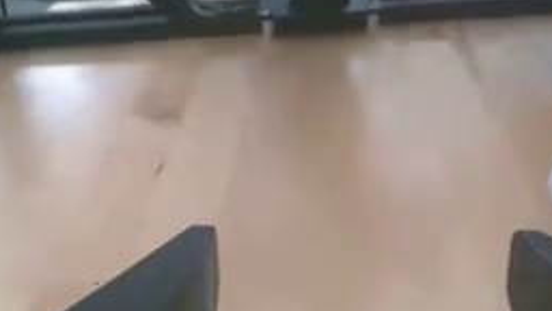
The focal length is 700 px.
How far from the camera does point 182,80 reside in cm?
65.1

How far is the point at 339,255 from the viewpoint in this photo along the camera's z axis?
1.274 feet

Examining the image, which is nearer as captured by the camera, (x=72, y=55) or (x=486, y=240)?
(x=486, y=240)

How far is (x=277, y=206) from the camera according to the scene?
0.441 metres

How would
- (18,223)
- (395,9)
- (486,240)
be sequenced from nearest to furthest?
(486,240) → (18,223) → (395,9)

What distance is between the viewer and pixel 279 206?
441 millimetres

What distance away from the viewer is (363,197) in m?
0.439

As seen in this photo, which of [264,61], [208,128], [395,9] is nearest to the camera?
[208,128]

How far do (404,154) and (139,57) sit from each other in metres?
0.342

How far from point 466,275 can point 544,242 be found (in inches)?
10.93

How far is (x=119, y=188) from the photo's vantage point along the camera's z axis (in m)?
0.481

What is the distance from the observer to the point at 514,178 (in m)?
0.443

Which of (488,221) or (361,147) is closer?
(488,221)

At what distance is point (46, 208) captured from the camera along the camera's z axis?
466 mm

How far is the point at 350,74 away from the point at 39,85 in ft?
0.967

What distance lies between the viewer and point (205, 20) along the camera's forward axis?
2.481 feet

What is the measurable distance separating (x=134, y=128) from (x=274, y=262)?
226 mm

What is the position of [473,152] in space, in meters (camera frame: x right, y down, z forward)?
(0.136, -0.002, 0.477)

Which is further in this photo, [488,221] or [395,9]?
[395,9]

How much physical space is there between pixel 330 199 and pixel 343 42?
0.299m

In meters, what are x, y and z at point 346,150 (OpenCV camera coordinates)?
(0.050, -0.004, 0.498)

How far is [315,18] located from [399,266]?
41.2 cm

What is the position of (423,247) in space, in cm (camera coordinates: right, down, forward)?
(8.2, 5.1, 38.7)
